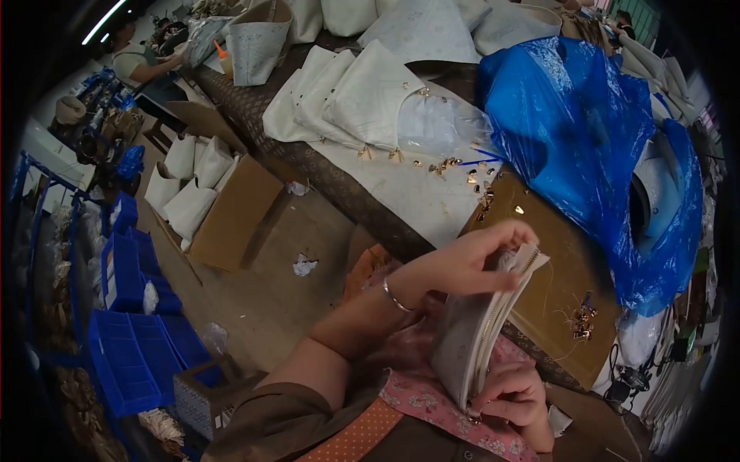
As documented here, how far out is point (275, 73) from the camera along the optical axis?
0.59 m

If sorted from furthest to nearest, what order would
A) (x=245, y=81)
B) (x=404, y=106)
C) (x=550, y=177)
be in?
(x=245, y=81) → (x=404, y=106) → (x=550, y=177)

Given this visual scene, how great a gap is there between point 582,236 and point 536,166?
0.19 m

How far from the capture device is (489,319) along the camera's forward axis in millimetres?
236

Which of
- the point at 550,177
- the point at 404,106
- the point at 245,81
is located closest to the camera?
the point at 550,177

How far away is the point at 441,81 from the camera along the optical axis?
50.7cm

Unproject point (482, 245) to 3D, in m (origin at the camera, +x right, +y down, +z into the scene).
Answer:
(0.111, 0.011, 0.221)

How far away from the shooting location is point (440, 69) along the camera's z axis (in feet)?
1.70

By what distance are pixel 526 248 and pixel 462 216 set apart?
0.23 meters

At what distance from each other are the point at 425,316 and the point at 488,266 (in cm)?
26.9

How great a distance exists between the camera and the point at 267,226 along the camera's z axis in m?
1.27

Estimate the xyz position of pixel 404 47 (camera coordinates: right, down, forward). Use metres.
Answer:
(0.069, -0.408, 0.391)

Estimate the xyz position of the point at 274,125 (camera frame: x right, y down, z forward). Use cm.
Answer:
(-21.8, -24.2, 45.2)

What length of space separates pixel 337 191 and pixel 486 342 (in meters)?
0.38

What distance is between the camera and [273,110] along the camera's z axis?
0.45m

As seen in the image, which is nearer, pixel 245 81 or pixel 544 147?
pixel 544 147

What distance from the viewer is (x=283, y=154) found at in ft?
1.79

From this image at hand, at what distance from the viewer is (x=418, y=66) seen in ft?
1.71

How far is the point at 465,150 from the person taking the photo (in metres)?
0.43

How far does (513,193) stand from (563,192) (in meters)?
0.10

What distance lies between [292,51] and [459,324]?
0.94 meters

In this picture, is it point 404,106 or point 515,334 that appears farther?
point 404,106
